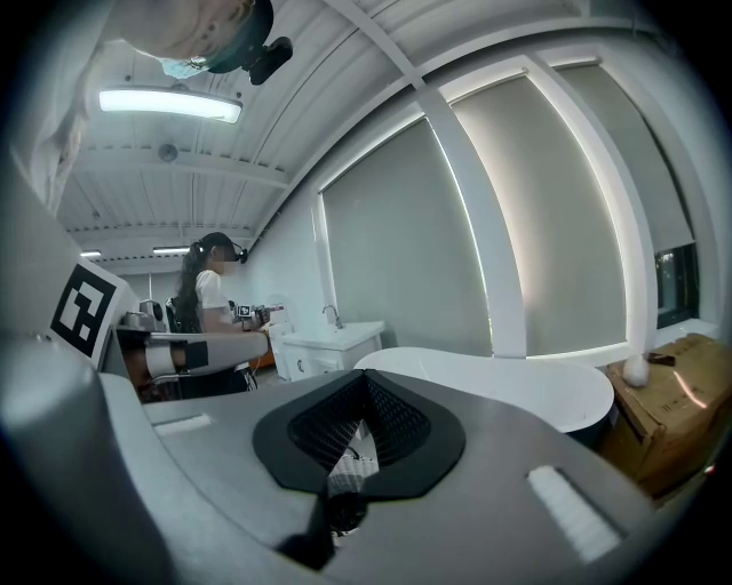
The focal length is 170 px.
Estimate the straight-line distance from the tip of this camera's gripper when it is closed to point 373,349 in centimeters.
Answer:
133.7

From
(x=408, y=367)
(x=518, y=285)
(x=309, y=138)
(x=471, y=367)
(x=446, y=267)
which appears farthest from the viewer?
(x=309, y=138)

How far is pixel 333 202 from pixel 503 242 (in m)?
1.802

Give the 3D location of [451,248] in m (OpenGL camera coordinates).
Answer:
(0.611, 0.260, -1.169)

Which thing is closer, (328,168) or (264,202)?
(328,168)

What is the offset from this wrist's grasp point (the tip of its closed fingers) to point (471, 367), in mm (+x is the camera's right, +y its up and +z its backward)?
(648, -459, -796)

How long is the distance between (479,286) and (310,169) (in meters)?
2.352

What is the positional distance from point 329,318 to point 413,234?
123.2 cm

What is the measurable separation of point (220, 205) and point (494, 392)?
3.909 m

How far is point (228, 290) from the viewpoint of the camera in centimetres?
403.4

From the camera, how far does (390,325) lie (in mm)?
1553

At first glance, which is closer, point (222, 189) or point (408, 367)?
point (408, 367)

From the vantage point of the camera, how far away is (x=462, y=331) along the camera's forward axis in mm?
1148

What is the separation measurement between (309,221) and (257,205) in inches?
52.15

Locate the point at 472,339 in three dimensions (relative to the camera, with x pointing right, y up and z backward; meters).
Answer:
(0.763, -0.404, -1.099)

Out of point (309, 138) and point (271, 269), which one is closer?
point (309, 138)

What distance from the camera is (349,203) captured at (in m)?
1.780

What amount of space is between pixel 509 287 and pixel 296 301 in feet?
7.969

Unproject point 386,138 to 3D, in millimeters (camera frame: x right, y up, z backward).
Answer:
(181, 1403, -1366)

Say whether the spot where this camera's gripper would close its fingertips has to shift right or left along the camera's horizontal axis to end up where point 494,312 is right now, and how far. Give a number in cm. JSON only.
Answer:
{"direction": "right", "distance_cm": 76.7}

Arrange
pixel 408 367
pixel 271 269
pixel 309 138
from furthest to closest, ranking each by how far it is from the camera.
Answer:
1. pixel 271 269
2. pixel 309 138
3. pixel 408 367

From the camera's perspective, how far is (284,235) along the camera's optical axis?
8.436ft

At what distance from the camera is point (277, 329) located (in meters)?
2.359

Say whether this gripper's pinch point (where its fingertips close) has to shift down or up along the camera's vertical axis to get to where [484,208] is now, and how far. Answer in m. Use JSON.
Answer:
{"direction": "up", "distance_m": 0.516}

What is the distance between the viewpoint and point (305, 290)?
2.203m

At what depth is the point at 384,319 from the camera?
1.589 meters

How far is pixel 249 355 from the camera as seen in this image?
129mm
